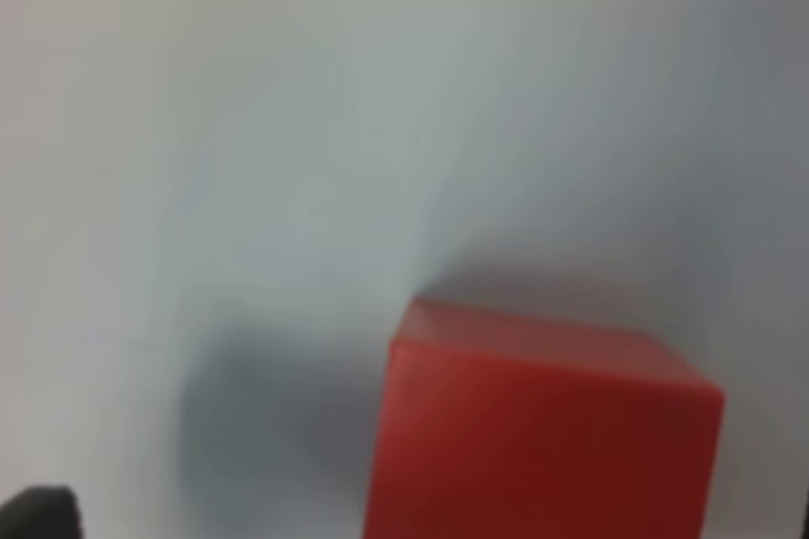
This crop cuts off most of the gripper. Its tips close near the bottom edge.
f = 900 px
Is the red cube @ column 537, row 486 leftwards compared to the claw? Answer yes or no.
No.
